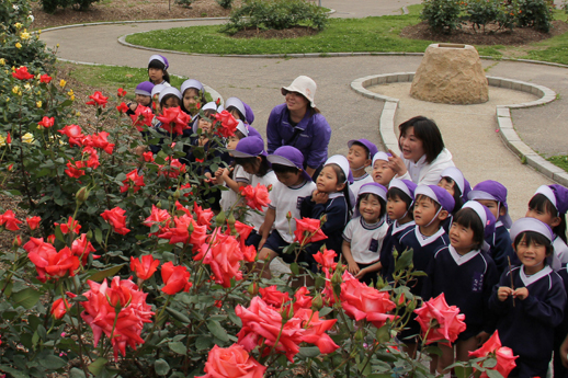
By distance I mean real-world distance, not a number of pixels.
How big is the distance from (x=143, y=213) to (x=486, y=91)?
891cm

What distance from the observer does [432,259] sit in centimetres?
368

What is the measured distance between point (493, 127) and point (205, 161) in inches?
260

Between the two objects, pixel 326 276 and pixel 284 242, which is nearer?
pixel 326 276

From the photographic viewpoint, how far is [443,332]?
201cm

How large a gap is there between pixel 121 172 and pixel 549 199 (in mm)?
2553

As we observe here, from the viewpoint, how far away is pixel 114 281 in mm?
1565

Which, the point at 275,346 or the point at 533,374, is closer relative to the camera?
the point at 275,346

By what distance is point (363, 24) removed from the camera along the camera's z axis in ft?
62.0

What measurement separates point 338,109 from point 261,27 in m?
7.89

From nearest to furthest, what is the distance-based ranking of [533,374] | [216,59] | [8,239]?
[533,374], [8,239], [216,59]

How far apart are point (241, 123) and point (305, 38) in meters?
11.8

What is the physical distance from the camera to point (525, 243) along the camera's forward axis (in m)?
3.43

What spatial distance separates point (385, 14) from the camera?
21725 mm

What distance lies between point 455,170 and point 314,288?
7.86 ft

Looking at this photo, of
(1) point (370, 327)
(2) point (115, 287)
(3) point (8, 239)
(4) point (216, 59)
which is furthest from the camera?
(4) point (216, 59)

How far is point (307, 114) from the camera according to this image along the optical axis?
18.3 feet

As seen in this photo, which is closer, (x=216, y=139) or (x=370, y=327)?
(x=370, y=327)

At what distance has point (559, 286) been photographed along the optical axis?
3415mm

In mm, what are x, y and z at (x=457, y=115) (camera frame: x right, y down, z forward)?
(2724, -1151, 10079)

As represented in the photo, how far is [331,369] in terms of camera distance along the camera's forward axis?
193cm

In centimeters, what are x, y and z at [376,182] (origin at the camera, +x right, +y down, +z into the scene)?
(65, -5, 454)

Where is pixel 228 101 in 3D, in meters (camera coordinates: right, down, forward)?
(-0.49, -0.78, 5.70)
